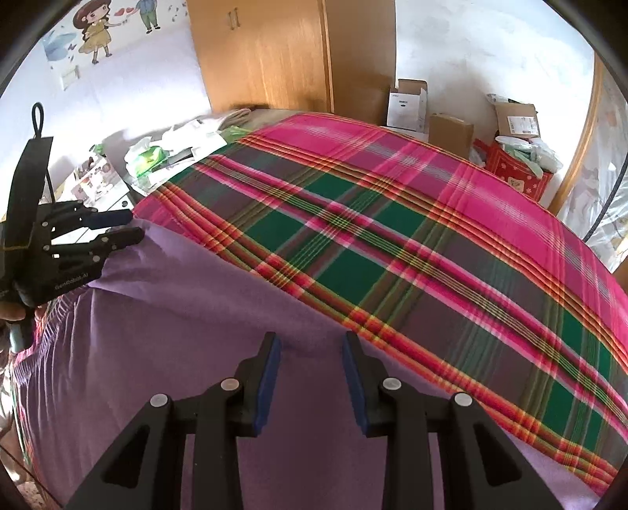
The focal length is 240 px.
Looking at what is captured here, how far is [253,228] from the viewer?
0.201 m

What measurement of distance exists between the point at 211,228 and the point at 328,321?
14.4 centimetres

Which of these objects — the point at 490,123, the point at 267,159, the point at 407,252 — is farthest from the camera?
the point at 490,123

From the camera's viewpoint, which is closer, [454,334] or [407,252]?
[454,334]

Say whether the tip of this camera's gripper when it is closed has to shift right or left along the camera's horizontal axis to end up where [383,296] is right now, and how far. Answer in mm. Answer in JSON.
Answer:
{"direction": "right", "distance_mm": 46}

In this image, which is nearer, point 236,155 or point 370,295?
point 370,295

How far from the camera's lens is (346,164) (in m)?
0.248

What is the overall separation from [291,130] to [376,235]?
24.0cm

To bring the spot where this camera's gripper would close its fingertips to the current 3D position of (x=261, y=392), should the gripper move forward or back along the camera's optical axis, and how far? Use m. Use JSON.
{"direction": "back", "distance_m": 0.054}

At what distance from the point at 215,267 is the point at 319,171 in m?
0.155

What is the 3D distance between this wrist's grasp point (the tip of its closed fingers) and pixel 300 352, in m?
0.010

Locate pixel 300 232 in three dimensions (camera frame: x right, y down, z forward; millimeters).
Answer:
(-9, -35, 193)

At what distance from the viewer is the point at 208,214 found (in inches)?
8.68

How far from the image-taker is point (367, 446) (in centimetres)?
9.8

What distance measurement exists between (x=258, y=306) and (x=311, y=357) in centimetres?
4.5

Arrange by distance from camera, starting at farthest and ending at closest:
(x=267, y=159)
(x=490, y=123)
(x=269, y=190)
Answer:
(x=490, y=123), (x=267, y=159), (x=269, y=190)

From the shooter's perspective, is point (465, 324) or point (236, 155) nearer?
point (465, 324)

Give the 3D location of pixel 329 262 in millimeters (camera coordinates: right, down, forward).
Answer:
(13, -9, 174)

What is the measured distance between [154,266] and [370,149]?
275mm

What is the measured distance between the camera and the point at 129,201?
0.619m

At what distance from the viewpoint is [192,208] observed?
0.230m

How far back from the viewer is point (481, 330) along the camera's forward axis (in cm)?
13.1

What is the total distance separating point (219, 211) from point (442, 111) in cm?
117.2

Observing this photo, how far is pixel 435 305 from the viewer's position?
14.6 centimetres

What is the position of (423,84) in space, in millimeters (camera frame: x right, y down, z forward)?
(524, -890, 764)

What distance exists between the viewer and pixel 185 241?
0.181 meters

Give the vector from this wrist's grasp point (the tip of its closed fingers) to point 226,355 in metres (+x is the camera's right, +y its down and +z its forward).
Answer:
(-0.053, 0.012, 0.004)
